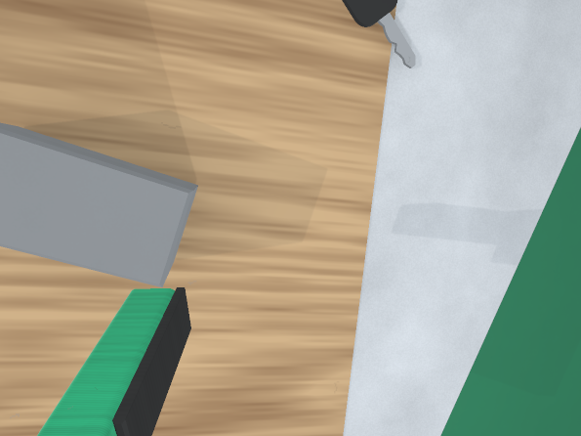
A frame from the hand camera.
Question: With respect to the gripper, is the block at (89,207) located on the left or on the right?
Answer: That's left.

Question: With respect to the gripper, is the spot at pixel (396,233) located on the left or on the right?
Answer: That's right.

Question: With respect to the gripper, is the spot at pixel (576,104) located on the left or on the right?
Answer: That's right.

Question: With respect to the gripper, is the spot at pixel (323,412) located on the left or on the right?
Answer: That's left.

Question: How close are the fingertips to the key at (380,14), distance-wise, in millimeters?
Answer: It measures 126 millimeters.

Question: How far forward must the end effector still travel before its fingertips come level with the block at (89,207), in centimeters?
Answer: The block at (89,207): 3.0 centimeters.

